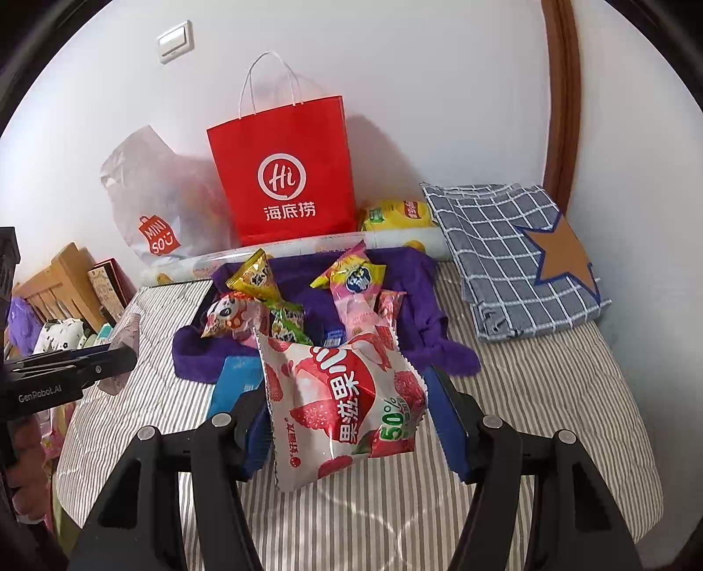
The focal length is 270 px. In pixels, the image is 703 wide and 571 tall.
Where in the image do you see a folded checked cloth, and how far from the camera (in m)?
[519, 250], 0.382 m

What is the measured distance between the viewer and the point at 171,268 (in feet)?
1.482

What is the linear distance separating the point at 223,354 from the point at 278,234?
9.70 inches

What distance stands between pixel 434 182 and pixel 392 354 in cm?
50.8

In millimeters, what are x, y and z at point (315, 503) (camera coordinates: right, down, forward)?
(-38, 190, 197)

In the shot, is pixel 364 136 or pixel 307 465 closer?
pixel 307 465

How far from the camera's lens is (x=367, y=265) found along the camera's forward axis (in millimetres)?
360

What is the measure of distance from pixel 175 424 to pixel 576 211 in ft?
2.702

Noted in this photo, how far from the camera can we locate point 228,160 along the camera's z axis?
37.7 centimetres

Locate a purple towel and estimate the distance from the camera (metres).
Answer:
(421, 302), 0.337 metres

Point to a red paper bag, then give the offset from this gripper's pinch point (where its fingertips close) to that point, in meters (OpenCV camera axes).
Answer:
(286, 175), offset (-0.117, -0.238, 0.272)

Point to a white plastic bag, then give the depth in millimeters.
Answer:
(145, 206), 369 millimeters

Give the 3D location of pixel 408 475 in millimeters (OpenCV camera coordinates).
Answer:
(48, 166, 211)

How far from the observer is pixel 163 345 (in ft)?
1.180

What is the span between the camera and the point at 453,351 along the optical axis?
0.281m

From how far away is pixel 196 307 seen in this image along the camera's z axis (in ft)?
1.390

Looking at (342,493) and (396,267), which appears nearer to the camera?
(342,493)

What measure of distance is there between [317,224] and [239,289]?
0.184m

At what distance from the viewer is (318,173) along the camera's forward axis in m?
0.398

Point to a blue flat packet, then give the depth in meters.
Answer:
(237, 382), 0.237 meters

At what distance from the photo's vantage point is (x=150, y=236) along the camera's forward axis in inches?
16.81

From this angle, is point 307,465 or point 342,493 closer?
point 307,465
